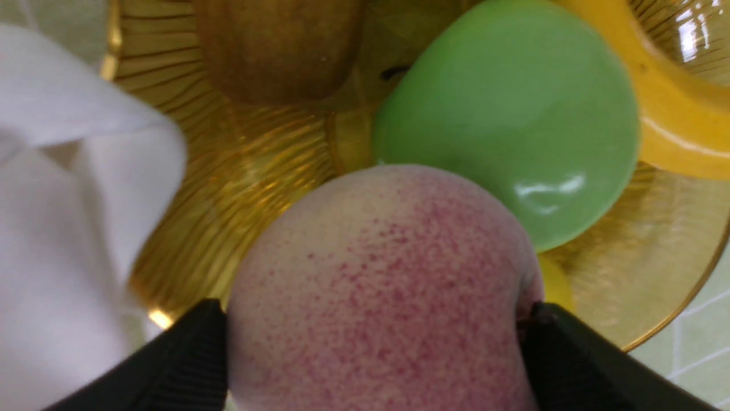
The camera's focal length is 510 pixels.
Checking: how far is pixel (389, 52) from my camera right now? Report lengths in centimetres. Looks like 18.1 centimetres.
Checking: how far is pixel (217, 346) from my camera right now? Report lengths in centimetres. Looks like 10.7 centimetres.
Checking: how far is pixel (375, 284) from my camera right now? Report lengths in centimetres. Looks like 9.4 centimetres.
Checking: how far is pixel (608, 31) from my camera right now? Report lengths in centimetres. Looks like 15.3 centimetres.
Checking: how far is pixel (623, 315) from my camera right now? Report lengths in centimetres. Looks like 21.9 centimetres.
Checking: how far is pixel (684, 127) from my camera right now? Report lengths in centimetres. Looks like 16.8 centimetres.
